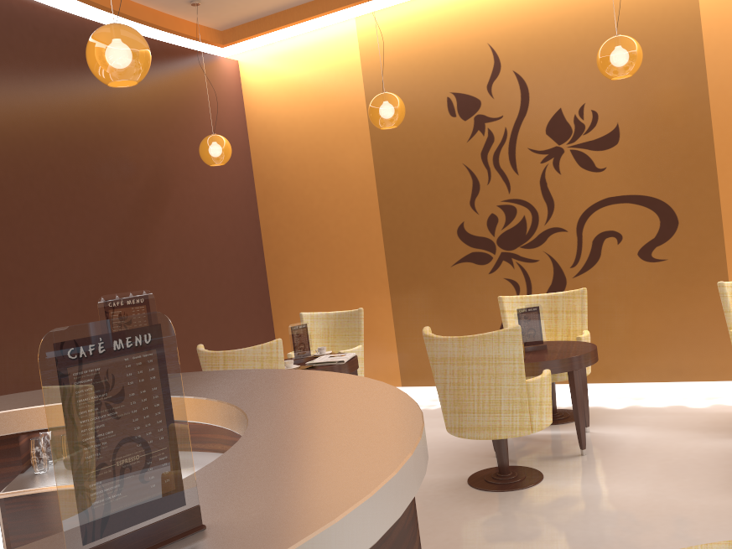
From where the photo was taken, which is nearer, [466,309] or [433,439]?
[433,439]

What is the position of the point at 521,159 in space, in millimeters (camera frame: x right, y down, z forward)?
(1416, -1049, 6819)

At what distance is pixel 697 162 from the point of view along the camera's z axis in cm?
612

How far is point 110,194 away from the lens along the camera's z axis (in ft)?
20.8

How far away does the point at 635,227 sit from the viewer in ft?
21.0

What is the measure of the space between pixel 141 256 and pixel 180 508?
5.54 meters

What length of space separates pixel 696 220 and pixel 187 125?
4.78 m

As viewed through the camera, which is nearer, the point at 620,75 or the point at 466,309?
the point at 620,75

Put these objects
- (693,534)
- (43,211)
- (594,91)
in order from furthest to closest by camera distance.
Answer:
(594,91)
(43,211)
(693,534)

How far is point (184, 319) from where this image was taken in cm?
708

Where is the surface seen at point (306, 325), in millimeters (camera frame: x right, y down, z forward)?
(-504, 433, 6285)

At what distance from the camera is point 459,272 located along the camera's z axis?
23.7 feet

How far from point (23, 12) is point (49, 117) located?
0.79 meters

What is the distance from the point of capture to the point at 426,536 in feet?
13.1

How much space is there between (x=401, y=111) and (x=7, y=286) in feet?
10.4

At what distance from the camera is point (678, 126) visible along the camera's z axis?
616 centimetres

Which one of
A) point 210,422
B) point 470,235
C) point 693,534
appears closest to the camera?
point 210,422

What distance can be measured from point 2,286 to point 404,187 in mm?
3821

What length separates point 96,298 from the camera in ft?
19.8

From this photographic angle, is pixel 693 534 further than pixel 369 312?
No

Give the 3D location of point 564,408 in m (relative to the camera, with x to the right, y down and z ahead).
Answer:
(1.69, 1.14, 6.33)

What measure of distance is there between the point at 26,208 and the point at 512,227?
413 cm

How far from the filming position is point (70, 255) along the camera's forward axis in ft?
19.1
